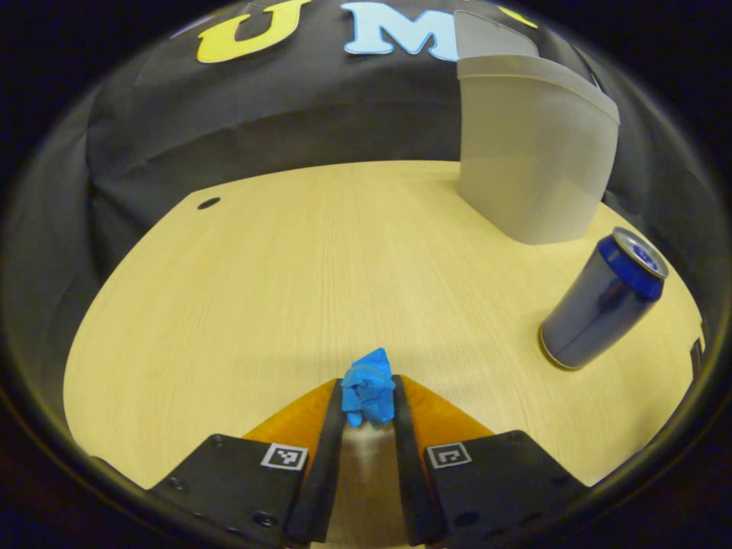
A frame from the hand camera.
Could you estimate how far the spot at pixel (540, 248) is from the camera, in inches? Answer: 10
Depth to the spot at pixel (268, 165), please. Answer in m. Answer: 0.55
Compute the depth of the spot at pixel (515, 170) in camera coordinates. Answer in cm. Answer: 23
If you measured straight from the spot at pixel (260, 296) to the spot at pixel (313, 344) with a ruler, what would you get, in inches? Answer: 3
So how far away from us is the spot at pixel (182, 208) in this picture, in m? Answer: 0.45
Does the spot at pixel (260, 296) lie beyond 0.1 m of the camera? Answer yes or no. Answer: Yes.
